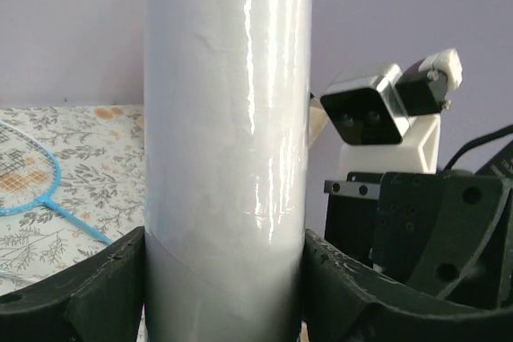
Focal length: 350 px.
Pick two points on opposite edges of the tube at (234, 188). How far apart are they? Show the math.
Real size ≈ 5.0 cm
Endpoints: (147, 188), (304, 188)
Size in the image = 304 - 147 = 157 px
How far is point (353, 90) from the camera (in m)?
0.191
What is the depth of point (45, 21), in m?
0.579
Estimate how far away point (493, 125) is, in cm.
59.4
